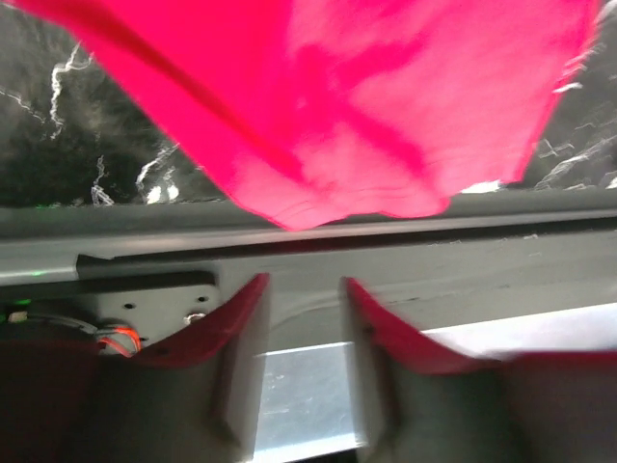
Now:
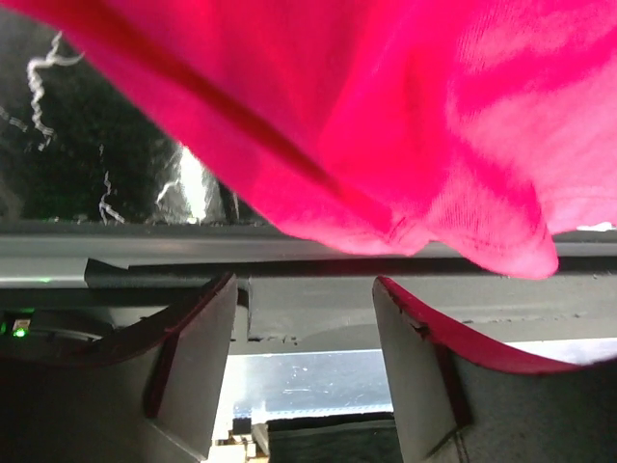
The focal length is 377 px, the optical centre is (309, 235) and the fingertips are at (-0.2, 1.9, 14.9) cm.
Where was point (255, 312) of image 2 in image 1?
[225, 297]
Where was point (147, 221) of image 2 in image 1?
[130, 202]
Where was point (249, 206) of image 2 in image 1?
[211, 182]
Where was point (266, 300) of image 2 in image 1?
[234, 283]
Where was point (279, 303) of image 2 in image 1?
[245, 286]
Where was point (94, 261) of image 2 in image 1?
[84, 256]
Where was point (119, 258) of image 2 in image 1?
[104, 251]
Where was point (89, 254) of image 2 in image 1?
[78, 250]
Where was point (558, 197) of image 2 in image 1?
[440, 158]
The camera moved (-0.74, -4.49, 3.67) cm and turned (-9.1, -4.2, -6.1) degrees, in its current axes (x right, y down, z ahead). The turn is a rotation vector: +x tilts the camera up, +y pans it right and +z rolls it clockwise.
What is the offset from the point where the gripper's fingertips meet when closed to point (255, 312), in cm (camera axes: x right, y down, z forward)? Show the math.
Same point in image 1: (225, 297)
Lens distortion: small
Without the rotation = (225, 297) rotated by (9.1, 4.2, 6.1) degrees = (252, 229)
Disparity in y = 229 - 312 = -83 px
Pixels from centre = 229 - 235 = -6 px
Depth = (focal length × move down - pixels from centre × move ahead) / disparity = (377 × (-4.49) - (-6) × 3.67) / (-83) = (-1692.73 - (-22.02)) / (-83) = -1670.71 / (-83) = 20.1 cm
Right of the camera = (x - centre x) × depth / focal length = (255 - 309) × 20.1 / 377 = -2.9 cm
Down from the camera = (y - centre y) × depth / focal length = (312 - 235) × 20.1 / 377 = 4.1 cm
From the fingertips = (right, down, depth) - fingertips = (-2.9, 4.1, 20.1) - (-0.2, 1.9, 14.9) = (-2.7, 2.2, 5.2) cm
Between the fingers? no
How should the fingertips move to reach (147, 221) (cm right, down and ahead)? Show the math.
Same point in image 1: (130, 202)
Lens distortion: small
Without the rotation = (130, 202) rotated by (9.1, 4.2, 6.1) degrees = (166, 125)
Disparity in y = 125 - 221 = -96 px
Pixels from centre = 125 - 235 = -110 px
Depth = (focal length × move down - pixels from centre × move ahead) / disparity = (377 × (-4.49) - (-110) × 3.67) / (-96) = (-1692.73 - (-403.7)) / (-96) = -1289.03 / (-96) = 13.4 cm
Right of the camera = (x - centre x) × depth / focal length = (147 - 309) × 13.4 / 377 = -5.8 cm
Down from the camera = (y - centre y) × depth / focal length = (221 - 235) × 13.4 / 377 = -0.5 cm
From the fingertips = (right, down, depth) - fingertips = (-5.8, -0.5, 13.4) - (-0.2, 1.9, 14.9) = (-5.6, -2.4, -1.5) cm
Between the fingers? no
